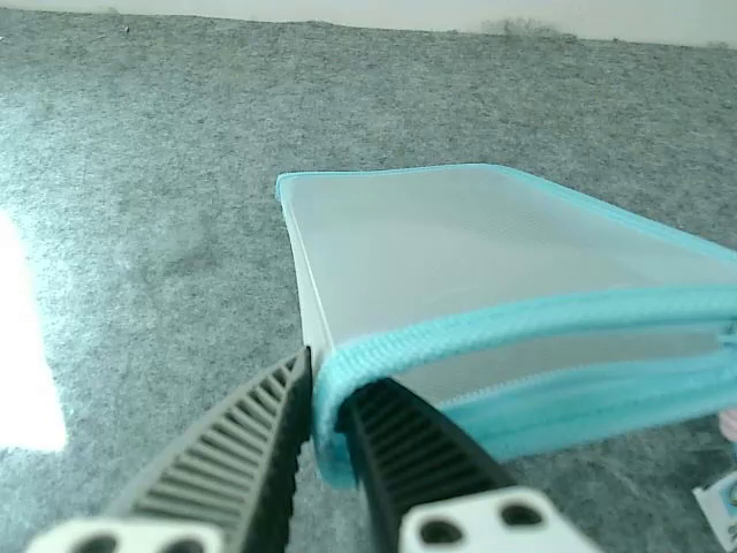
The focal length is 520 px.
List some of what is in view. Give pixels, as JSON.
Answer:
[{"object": "pouch", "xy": [484, 278]}]

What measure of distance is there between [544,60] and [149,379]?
336mm

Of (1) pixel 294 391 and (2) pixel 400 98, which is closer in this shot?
(1) pixel 294 391

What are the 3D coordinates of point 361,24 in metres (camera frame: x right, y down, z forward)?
(-0.005, -0.196, 0.403)

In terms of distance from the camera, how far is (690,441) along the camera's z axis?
0.713ft

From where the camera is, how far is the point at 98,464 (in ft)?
0.68

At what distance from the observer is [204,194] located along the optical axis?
0.29 metres

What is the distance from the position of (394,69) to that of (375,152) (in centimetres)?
8.9

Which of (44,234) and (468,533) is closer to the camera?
(468,533)

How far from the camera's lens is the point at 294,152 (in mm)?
312

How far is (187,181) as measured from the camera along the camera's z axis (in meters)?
0.30

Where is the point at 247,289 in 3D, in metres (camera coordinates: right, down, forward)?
(-0.059, 0.006, 0.255)

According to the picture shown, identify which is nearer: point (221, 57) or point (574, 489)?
point (574, 489)

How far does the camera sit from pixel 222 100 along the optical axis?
1.114 feet

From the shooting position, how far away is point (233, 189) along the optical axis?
293 mm

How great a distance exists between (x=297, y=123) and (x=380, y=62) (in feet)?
0.29

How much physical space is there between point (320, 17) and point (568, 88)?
0.634 feet

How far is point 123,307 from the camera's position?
0.815ft
